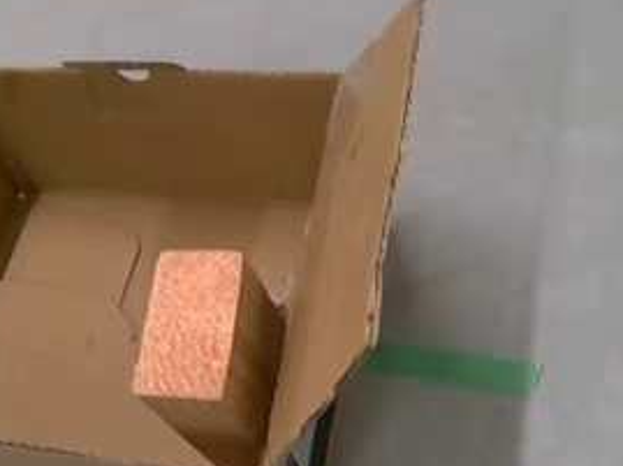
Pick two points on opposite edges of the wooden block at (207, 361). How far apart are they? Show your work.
Physical span ≈ 8.0 cm
Opposite edges: (192, 441), (230, 250)
Apparent span = √((230 - 192)² + (441 - 250)²) = 195 px
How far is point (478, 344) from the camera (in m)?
0.446
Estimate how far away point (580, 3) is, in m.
0.532
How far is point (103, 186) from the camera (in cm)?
54.0
